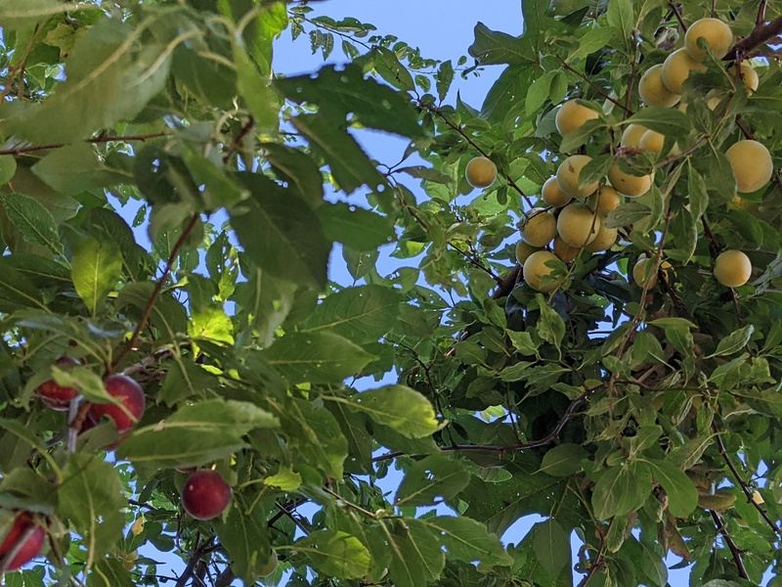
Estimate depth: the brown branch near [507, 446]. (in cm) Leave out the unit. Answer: 98.0
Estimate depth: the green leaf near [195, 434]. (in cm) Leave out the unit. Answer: 52.2
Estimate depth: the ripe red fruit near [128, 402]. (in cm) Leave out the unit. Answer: 56.1
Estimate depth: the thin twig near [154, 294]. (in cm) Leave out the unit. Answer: 55.2
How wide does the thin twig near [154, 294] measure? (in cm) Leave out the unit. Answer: 0.3
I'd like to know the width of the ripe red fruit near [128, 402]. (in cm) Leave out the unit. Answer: 2.5
